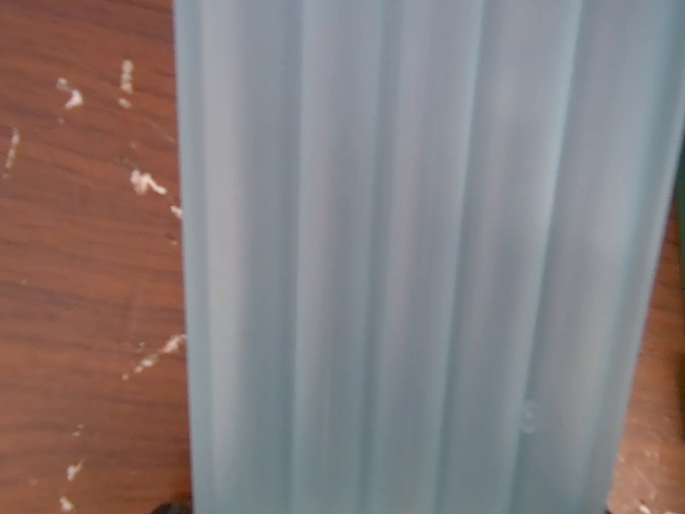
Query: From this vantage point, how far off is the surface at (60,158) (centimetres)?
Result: From the viewpoint of this photo, the surface at (60,158) is 8.4cm away.
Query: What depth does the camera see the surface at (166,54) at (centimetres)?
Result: Along the camera's viewing axis, the surface at (166,54) is 7.9cm out.
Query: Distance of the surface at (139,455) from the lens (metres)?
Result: The camera is separated from the surface at (139,455) by 0.095m.
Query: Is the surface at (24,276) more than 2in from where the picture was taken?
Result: Yep.
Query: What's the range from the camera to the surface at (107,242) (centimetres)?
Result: The camera sees the surface at (107,242) at a depth of 8.6cm.
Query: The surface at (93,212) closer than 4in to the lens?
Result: Yep.
